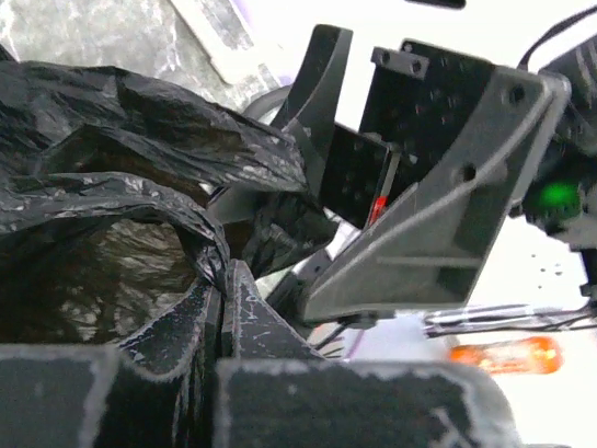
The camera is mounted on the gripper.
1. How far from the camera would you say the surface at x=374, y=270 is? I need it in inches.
Depth: 7.4 inches.
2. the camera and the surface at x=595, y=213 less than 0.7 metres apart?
Yes.
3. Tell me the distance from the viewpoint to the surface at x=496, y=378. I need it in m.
Roughly 0.983 metres.
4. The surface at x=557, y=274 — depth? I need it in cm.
Roughly 51.8 centimetres from the viewpoint.
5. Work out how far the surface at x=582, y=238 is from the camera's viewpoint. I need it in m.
Roughly 0.312 metres.
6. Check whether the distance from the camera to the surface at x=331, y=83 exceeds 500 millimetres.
No.
